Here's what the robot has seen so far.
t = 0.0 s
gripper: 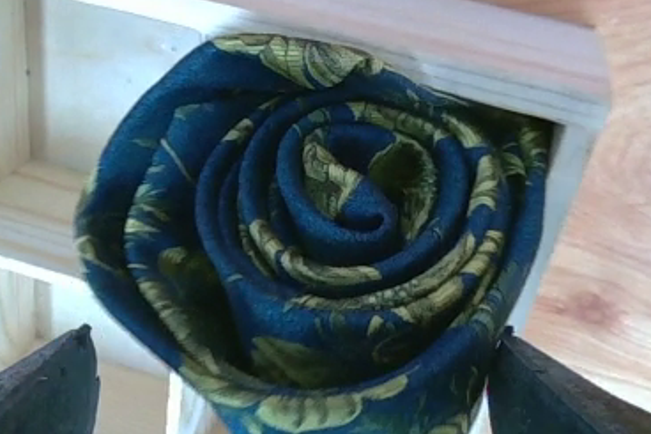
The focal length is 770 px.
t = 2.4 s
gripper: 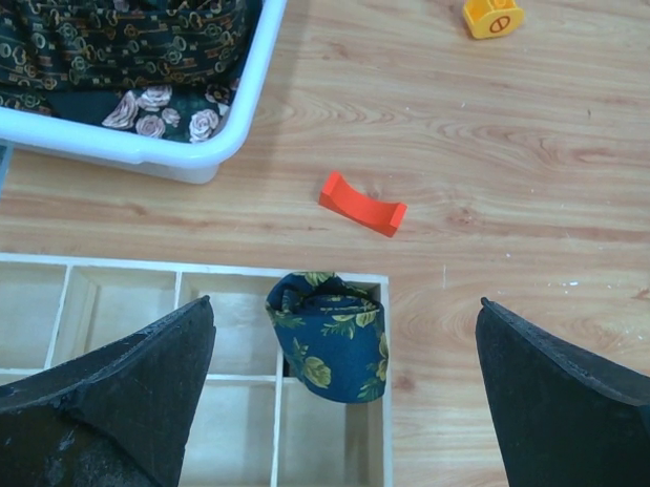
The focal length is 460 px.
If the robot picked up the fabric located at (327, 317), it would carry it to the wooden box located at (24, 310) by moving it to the left in the frame.
